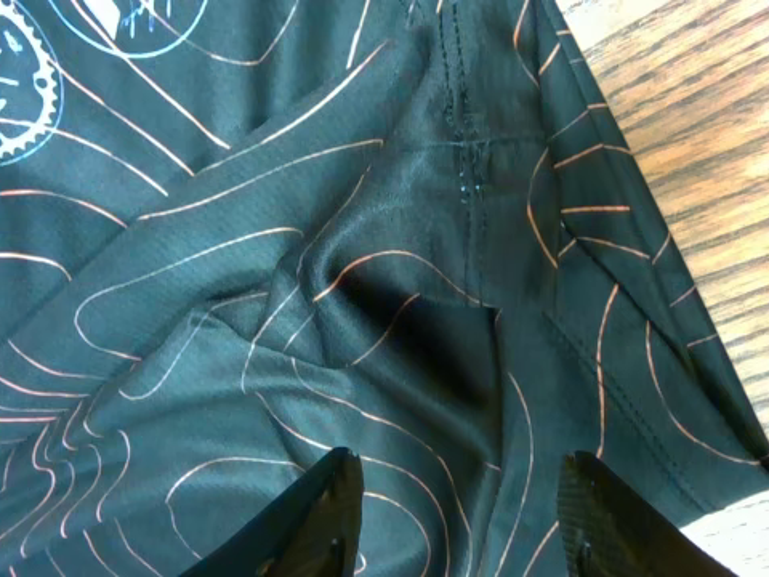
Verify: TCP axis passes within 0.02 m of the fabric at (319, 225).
no
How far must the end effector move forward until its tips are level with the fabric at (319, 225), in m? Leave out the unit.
0.055
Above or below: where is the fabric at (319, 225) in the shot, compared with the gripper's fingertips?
above
